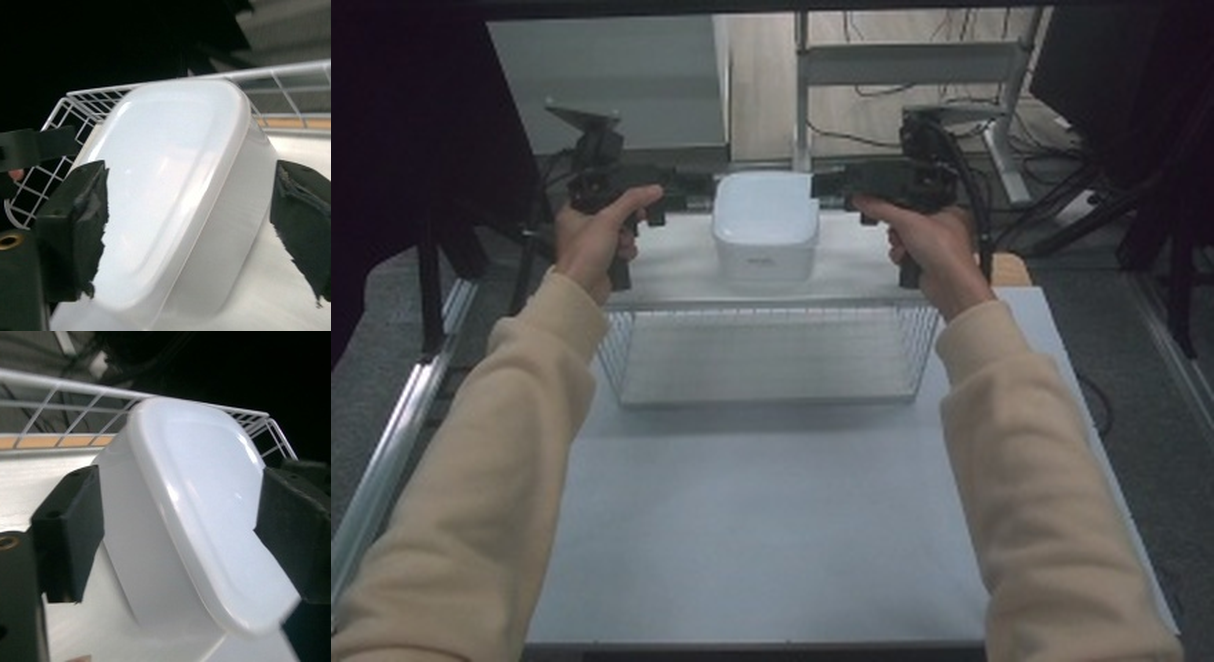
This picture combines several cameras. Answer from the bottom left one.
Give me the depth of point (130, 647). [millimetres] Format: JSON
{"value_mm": 356}
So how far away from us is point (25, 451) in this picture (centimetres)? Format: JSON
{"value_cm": 38.8}
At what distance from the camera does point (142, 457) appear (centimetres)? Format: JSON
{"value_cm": 29.6}
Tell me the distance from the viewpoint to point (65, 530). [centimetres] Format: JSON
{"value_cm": 7.6}
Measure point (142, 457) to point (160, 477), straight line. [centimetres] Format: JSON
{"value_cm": 2.8}
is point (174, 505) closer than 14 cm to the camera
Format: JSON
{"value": false}
